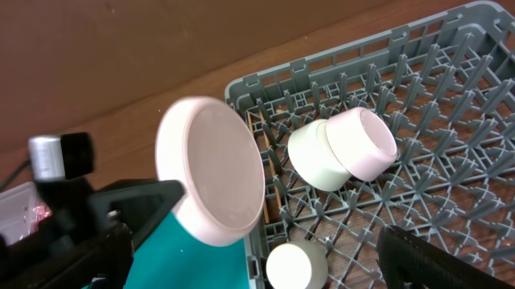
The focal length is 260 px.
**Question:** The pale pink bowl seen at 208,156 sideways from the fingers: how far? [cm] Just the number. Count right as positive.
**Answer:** -5.0

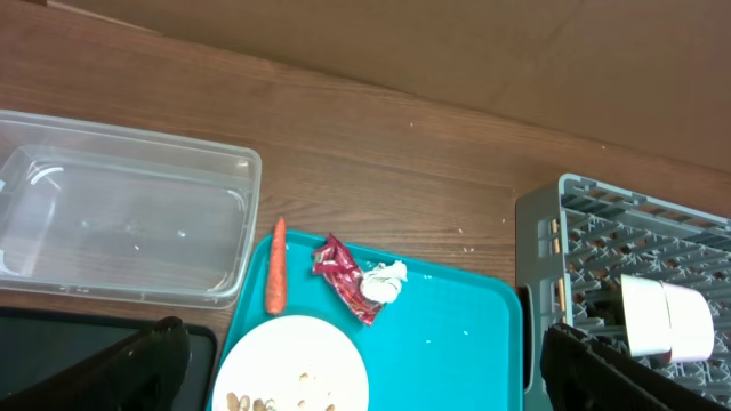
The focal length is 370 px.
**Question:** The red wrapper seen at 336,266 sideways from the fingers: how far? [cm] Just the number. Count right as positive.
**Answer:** -4.2

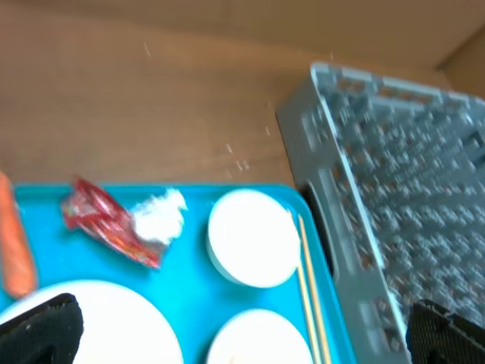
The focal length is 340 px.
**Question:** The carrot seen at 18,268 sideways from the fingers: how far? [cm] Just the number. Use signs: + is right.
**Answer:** -21.2

